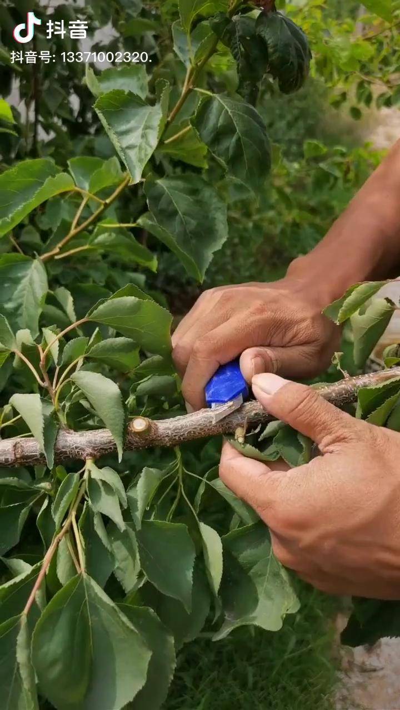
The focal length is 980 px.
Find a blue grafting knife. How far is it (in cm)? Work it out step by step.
Position in the image: (226, 390)
Edge pixels: (215, 422), (235, 360)
Size in the image = √((235 - 215)² + (422 - 360)²) = 65 px
Real size ≈ 3.5 cm
Distance from the camera = focal length · real size / size in the image = 980 · 3.5 / 65 = 52.8 cm
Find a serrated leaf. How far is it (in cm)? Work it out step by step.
Position in the image: (254, 582)
Edge pixels: (247, 527), (263, 628)
Size in the image = √((263 - 247)² + (628 - 527)²) = 102 px
Real size ≈ 5.1 cm
Distance from the camera = focal length · real size / size in the image = 980 · 5.1 / 102 = 49.0 cm
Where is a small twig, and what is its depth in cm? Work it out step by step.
Position in the image: (86, 221)
Edge pixels: (42, 260), (129, 180)
Size in the image = √((129 - 42)² + (260 - 180)²) = 118 px
Real size ≈ 7.3 cm
Distance from the camera = focal length · real size / size in the image = 980 · 7.3 / 118 = 60.6 cm
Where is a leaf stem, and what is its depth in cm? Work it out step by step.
Position in the image: (53, 549)
Edge pixels: (23, 613), (85, 479)
Size in the image = √((85 - 23)² + (613 - 479)²) = 148 px
Real size ≈ 6.8 cm
Distance from the camera = focal length · real size / size in the image = 980 · 6.8 / 148 = 45.0 cm
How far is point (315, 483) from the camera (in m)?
0.451
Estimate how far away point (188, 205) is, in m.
0.554
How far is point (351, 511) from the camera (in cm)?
44.6
